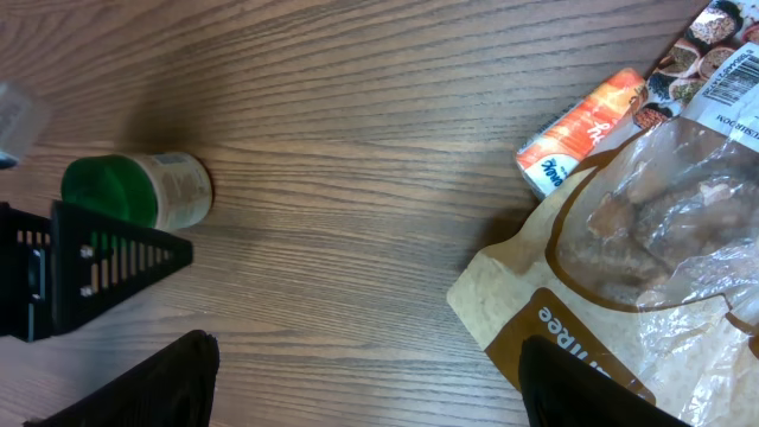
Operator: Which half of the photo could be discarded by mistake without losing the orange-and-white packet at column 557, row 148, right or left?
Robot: Left.
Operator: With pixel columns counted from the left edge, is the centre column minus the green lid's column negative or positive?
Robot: Positive.
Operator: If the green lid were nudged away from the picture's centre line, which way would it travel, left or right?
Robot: Left.
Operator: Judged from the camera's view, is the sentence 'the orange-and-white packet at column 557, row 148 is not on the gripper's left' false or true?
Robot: True.
